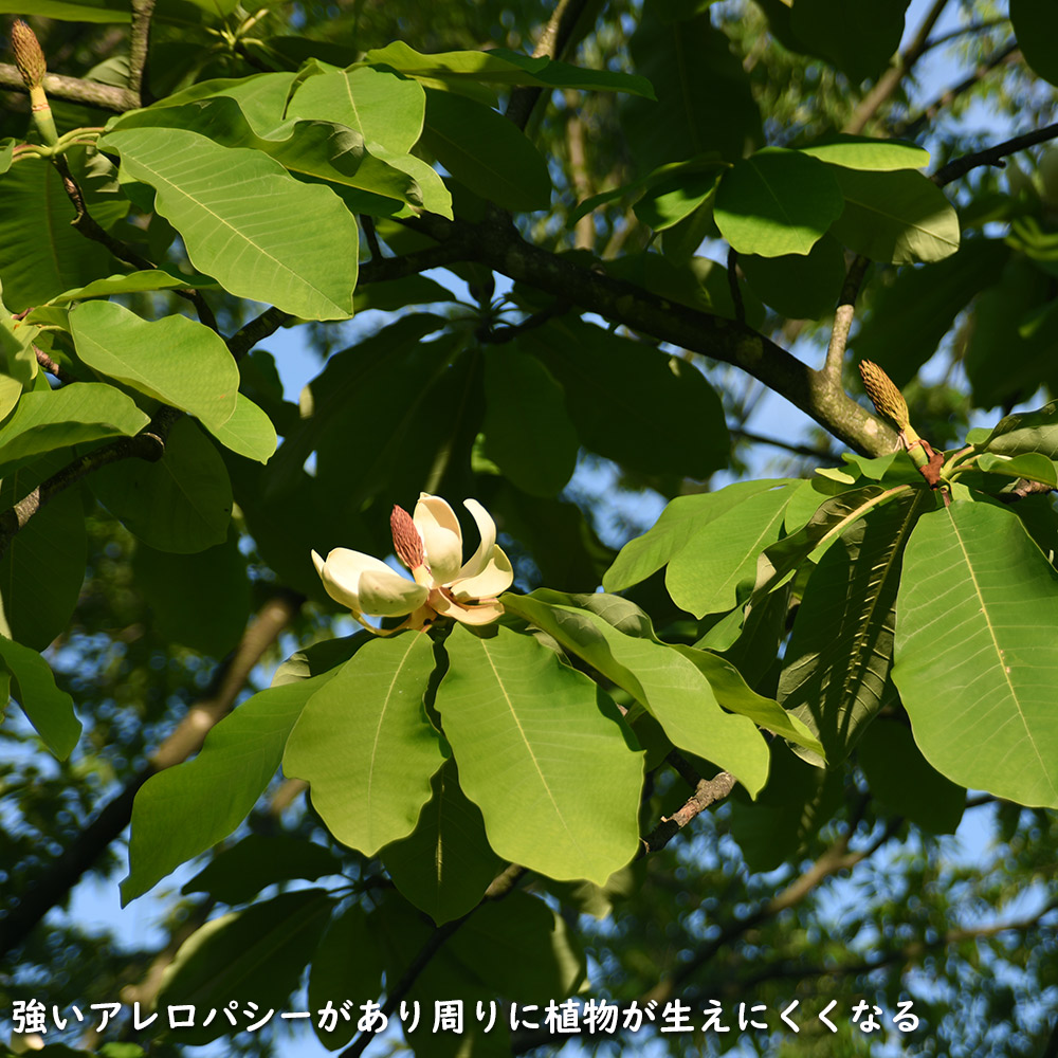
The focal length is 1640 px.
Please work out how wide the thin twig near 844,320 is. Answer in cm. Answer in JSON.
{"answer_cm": 1.9}

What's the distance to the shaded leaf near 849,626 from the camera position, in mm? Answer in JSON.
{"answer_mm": 1177}

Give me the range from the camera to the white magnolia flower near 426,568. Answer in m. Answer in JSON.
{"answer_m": 1.157}

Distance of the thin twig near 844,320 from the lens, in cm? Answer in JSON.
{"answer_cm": 166.5}

